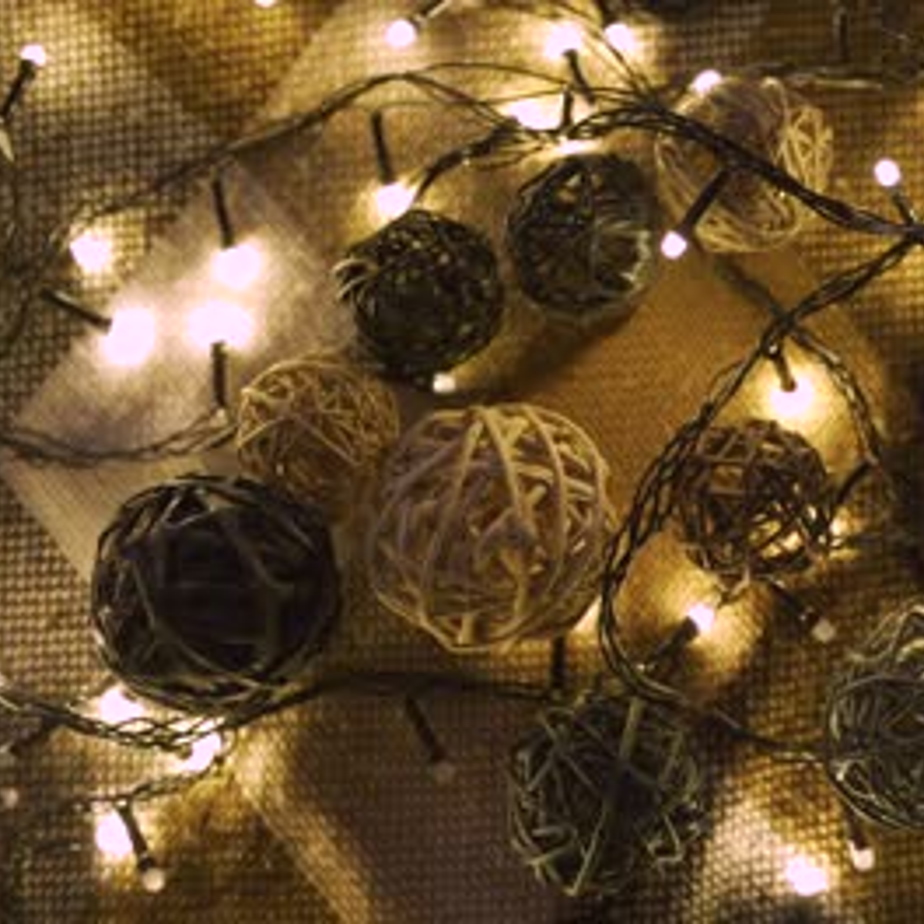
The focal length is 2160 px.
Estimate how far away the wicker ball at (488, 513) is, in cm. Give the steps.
Opposite edges: (365, 528), (612, 527)
Physical size ~ 6.8 cm
Size in the image = sqrt((612 - 365)**2 + (528 - 527)**2) = 247 px
Depth = focal length * physical size / size in the image = 2160 * 6.8 / 247 = 59.5 cm
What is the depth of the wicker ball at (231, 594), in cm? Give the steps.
Opposite edges: (89, 592), (342, 592)
Physical size ~ 6.8 cm
Size in the image = 342 - 89 = 253 px
Depth = focal length * physical size / size in the image = 2160 * 6.8 / 253 = 58.1 cm
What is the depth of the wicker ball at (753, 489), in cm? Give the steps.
Opposite edges: (740, 419), (740, 578)
Physical size ~ 4.7 cm
Size in the image = 578 - 419 = 159 px
Depth = focal length * physical size / size in the image = 2160 * 4.7 / 159 = 63.8 cm
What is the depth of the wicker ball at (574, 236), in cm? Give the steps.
Opposite edges: (586, 152), (586, 319)
Physical size ~ 5.0 cm
Size in the image = 319 - 152 = 167 px
Depth = focal length * physical size / size in the image = 2160 * 5.0 / 167 = 64.7 cm
